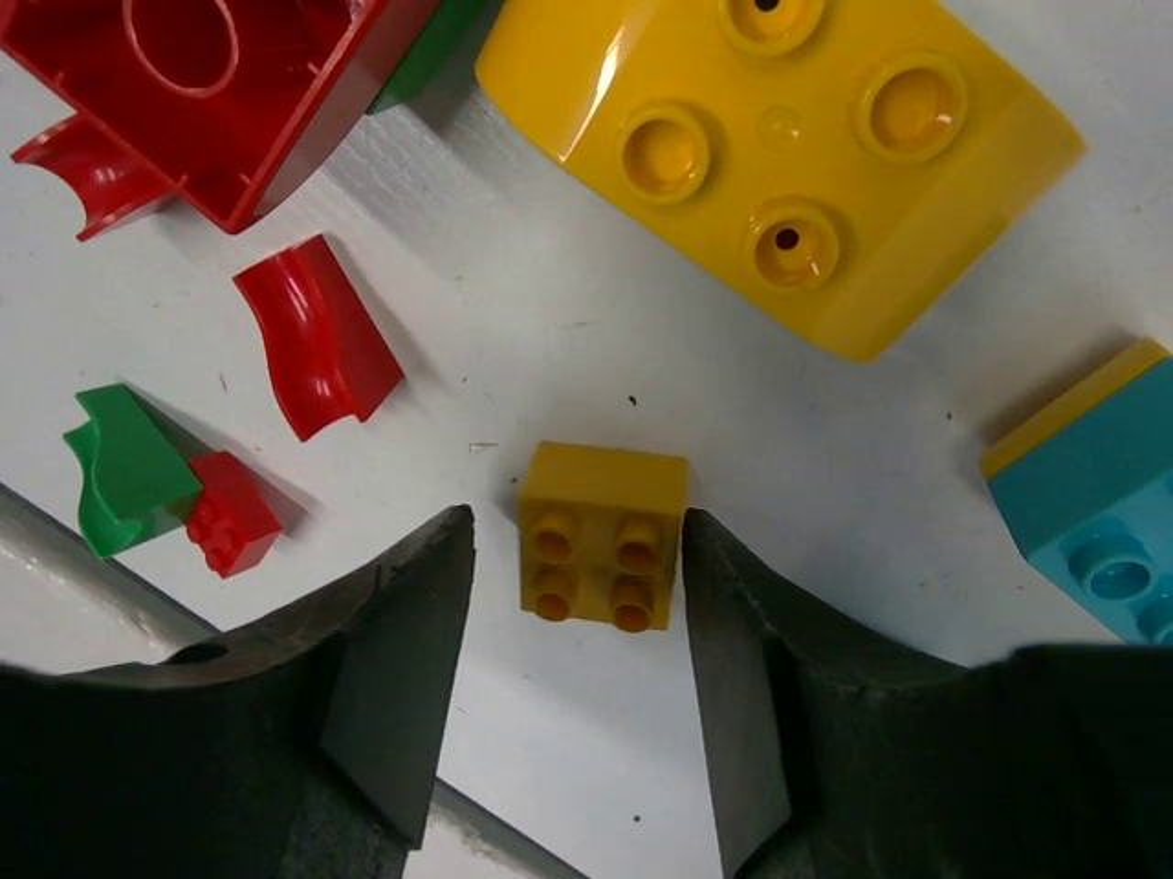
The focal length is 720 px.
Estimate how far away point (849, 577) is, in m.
0.158
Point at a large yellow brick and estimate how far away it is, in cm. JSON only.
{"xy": [787, 154], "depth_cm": 7.0}
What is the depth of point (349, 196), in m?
0.128
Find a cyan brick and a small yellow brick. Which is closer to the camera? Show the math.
Cyan brick: pixel (1093, 486), depth ≈ 10.1 cm
Small yellow brick: pixel (602, 533), depth ≈ 13.6 cm
Comparison: 10.1 < 13.6
Answer: cyan brick
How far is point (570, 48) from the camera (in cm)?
6.9
